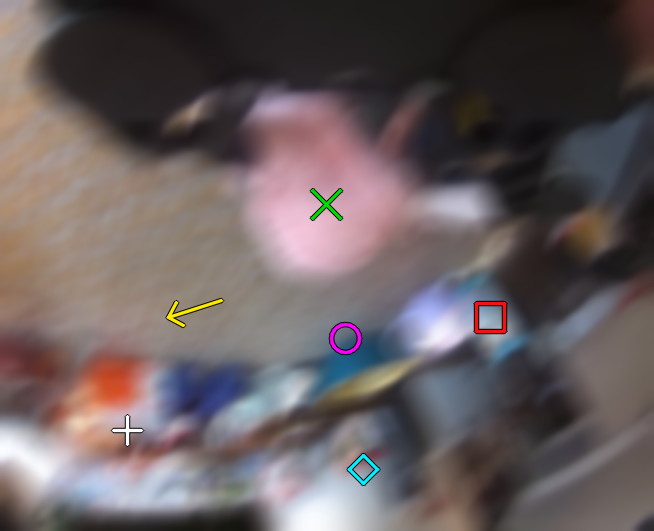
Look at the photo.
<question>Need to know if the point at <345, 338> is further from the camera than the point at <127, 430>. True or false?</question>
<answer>True</answer>
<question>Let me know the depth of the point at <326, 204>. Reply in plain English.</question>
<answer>About 4.1 inches.</answer>
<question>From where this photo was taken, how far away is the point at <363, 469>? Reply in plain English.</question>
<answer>Depth: 81.6 inches.</answer>
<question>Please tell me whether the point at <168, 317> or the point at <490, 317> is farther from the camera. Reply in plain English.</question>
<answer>The point at <490, 317>, I'd say.</answer>
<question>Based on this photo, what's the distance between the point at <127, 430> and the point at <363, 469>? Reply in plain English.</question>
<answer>Looks like 95.4 inches.</answer>
